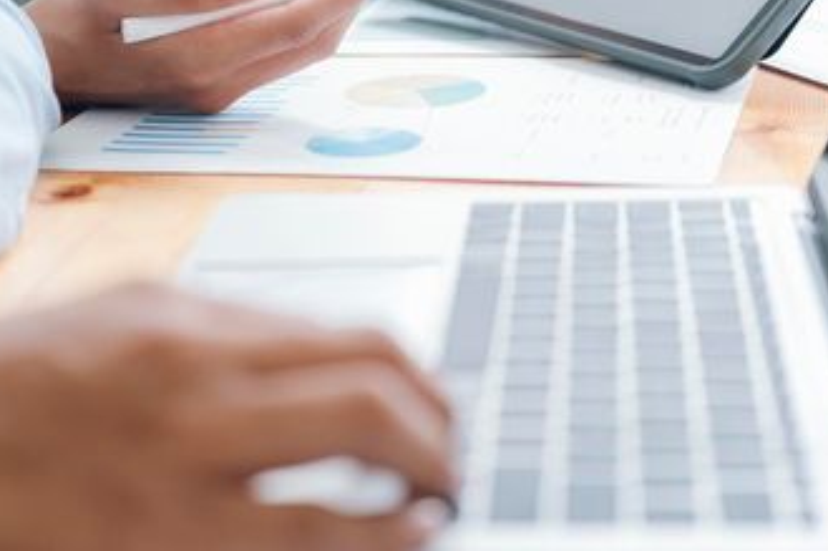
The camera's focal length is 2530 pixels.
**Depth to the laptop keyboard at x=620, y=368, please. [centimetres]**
About 75.0 cm from the camera.

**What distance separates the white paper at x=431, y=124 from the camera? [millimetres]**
Around 980 mm.

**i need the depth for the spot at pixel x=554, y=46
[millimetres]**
Depth: 1098 mm.

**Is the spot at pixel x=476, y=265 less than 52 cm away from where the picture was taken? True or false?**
False

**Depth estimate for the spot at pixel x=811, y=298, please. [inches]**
31.2 in from the camera.

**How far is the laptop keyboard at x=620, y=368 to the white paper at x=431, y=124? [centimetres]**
Approximately 24.7 cm.

